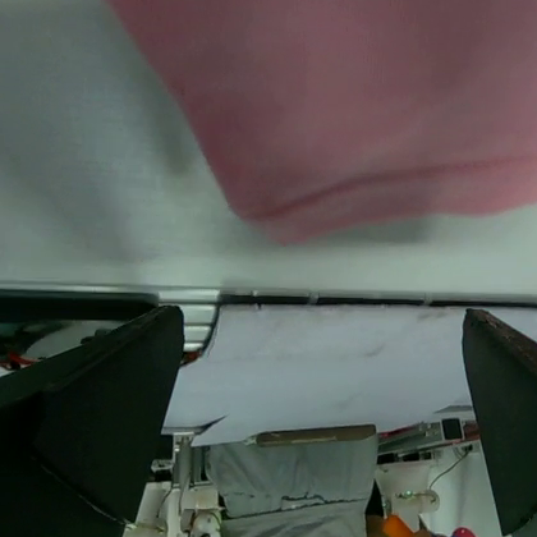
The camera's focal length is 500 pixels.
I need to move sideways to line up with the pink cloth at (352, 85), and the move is 0.8 cm to the right.
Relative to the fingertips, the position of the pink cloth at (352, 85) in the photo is higher.
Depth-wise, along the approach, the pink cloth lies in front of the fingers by 0.8 cm.
